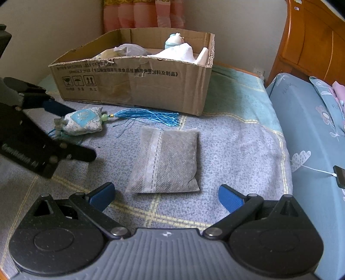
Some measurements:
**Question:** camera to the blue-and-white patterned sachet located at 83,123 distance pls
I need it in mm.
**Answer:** It's roughly 183 millimetres from the lens.

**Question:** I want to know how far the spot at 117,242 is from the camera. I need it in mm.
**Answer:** Looks like 50 millimetres.

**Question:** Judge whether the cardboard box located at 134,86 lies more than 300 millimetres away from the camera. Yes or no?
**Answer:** No.

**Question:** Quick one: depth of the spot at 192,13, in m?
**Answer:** The depth is 0.706 metres.

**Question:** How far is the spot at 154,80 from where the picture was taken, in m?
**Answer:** 0.182 metres.

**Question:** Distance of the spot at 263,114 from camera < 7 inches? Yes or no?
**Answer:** No.

